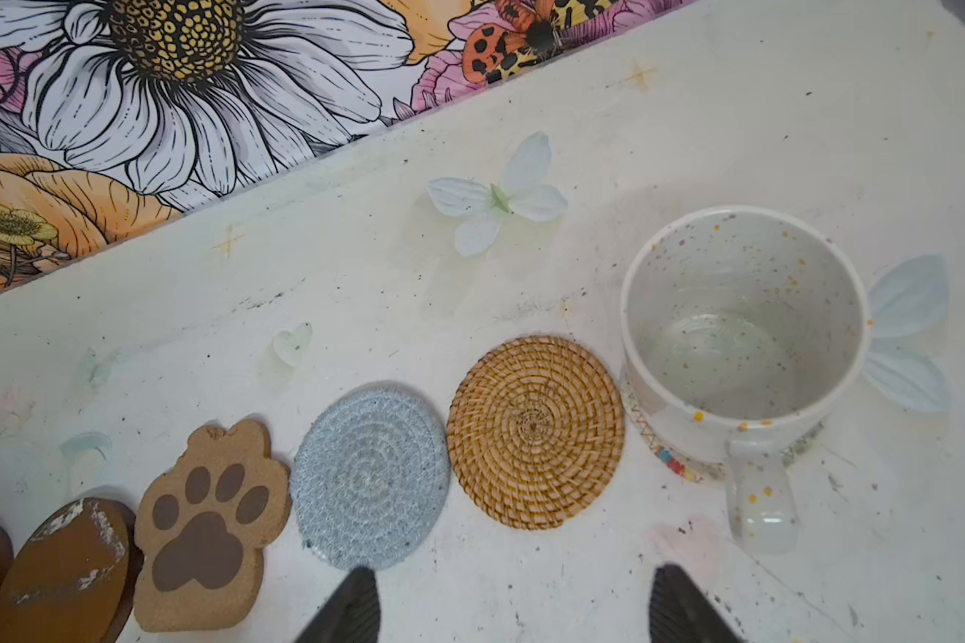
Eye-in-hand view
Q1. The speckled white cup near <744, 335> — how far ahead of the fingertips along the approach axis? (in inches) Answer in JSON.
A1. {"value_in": 6.8}

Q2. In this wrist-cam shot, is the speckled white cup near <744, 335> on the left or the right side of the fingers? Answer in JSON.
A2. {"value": "right"}

